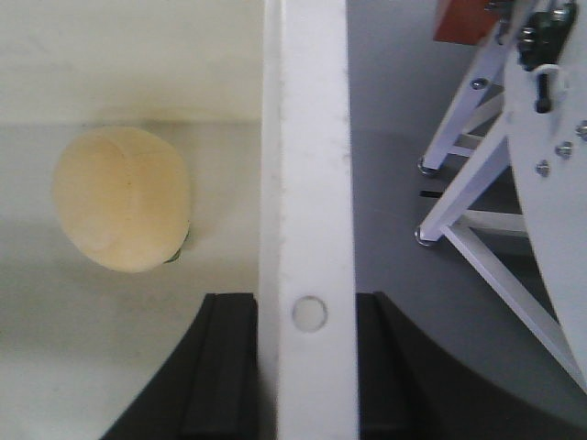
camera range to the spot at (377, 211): 49.7 inches.
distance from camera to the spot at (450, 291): 45.7 inches.
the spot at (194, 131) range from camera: 12.3 inches.
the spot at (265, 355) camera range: 3.2 inches.
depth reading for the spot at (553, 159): 18.9 inches.
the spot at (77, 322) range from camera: 11.6 inches.
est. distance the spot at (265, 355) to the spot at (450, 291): 45.9 inches.
